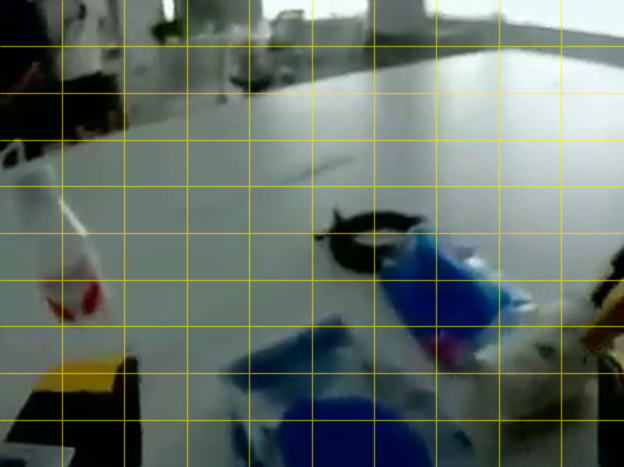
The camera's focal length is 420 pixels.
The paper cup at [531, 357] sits 22.3 cm from the camera.
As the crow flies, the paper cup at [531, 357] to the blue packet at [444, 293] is 11.0 cm.
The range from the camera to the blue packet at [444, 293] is 32.6 cm.
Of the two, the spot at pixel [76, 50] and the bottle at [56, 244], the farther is the spot at pixel [76, 50].
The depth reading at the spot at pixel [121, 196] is 61.8 cm.
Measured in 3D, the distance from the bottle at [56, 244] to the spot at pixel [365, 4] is 325.2 cm.
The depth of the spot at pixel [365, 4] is 291.1 cm.
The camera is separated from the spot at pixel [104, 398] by 7.6 cm.
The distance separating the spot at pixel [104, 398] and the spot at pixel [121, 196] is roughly 60.6 cm.
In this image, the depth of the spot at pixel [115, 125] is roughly 241.9 cm.
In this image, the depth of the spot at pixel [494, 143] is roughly 67.6 cm.
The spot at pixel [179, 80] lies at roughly 212.5 cm from the camera.
